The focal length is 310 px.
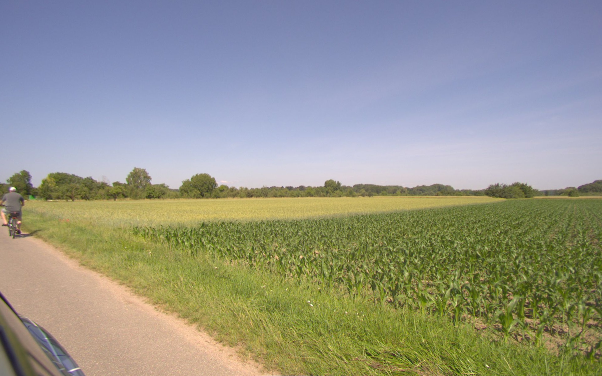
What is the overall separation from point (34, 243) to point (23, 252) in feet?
7.13

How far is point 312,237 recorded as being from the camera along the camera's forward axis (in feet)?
44.7

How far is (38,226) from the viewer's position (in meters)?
14.9

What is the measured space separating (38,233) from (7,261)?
581 centimetres

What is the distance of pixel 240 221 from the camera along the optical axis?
20411 mm

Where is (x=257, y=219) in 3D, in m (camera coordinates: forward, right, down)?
(21.30, -2.65, 2.16)

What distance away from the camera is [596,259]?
335 inches

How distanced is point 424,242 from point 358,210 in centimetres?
2390

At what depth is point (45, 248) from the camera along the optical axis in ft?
29.7

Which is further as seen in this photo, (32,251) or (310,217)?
(310,217)

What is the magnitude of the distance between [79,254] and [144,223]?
1076 centimetres

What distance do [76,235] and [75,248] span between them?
7.10 feet

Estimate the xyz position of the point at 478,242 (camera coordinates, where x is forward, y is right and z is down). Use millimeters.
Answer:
(11130, 6476, 1915)

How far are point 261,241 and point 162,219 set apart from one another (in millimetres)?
7562

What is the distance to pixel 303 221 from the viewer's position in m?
20.7

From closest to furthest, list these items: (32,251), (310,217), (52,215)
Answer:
1. (32,251)
2. (52,215)
3. (310,217)

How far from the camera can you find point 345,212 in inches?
1202

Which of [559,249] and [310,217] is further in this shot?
[310,217]

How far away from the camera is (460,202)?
70.6 metres

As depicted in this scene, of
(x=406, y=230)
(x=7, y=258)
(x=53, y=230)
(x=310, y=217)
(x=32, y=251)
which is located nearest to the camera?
(x=7, y=258)

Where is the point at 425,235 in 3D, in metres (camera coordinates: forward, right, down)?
(13.70, 5.65, 2.05)

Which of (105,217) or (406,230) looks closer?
(406,230)

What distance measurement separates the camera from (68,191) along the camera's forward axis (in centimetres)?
7991
